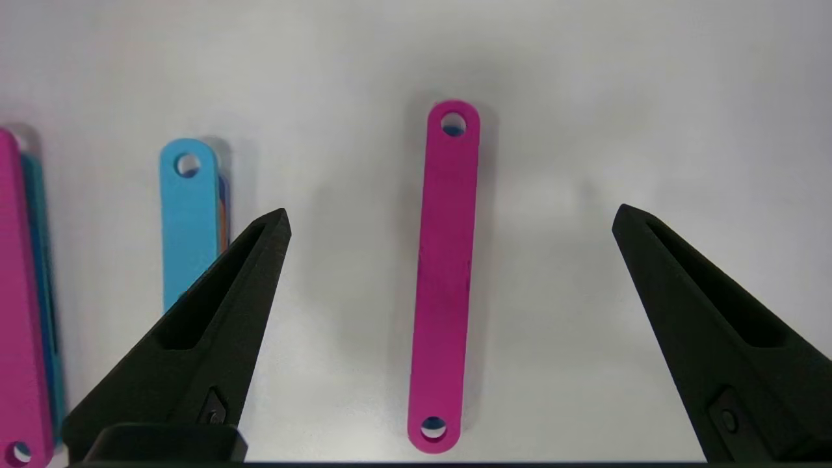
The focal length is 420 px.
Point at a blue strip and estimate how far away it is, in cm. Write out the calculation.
Location: (189, 189)
Edges: (162, 225), (219, 223)
Apparent size = sqrt((219 - 162)**2 + (225 - 223)**2) = 57 px
Real size ~ 2.0 cm
Depth = focal length * real size / apparent size = 420 * 2.0 / 57 = 14.7 cm
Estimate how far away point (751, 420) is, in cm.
7.4
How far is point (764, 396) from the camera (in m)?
0.070
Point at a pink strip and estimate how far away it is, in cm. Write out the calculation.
Location: (452, 153)
Edges: (417, 275), (469, 278)
Apparent size = sqrt((469 - 417)**2 + (278 - 275)**2) = 52 px
Real size ~ 1.9 cm
Depth = focal length * real size / apparent size = 420 * 1.9 / 52 = 15.3 cm
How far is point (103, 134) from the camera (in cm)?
16.5
